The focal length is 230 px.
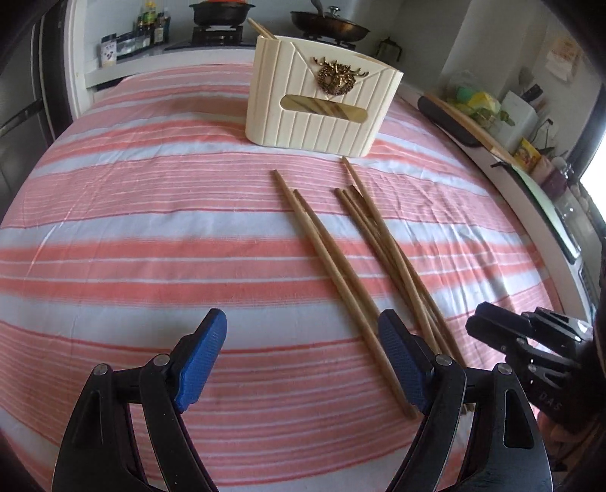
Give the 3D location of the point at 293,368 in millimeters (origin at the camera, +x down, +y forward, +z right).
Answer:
(67, 121, -4)

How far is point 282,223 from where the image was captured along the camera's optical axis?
0.595ft

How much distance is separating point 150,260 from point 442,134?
0.669m

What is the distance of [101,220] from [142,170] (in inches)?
2.64

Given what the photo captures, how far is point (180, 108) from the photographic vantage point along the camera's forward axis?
26.6cm

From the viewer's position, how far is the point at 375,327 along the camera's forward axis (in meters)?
0.145

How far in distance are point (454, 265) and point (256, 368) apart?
0.675 feet

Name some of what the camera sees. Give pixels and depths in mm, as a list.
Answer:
- chopsticks (341, 265): 167 mm

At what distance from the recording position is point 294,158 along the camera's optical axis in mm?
232

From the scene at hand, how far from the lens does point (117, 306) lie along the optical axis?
0.113 metres

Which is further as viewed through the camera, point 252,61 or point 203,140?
point 252,61

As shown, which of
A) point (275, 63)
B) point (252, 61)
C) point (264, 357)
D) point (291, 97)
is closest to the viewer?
point (264, 357)

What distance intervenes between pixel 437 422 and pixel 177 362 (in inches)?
3.42

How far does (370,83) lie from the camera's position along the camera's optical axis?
0.186 meters

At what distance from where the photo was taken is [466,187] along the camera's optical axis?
319 mm

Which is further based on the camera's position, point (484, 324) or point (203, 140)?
point (203, 140)

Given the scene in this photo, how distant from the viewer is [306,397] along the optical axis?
0.369ft

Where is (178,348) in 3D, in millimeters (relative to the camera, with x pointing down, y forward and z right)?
(39, 78, -48)
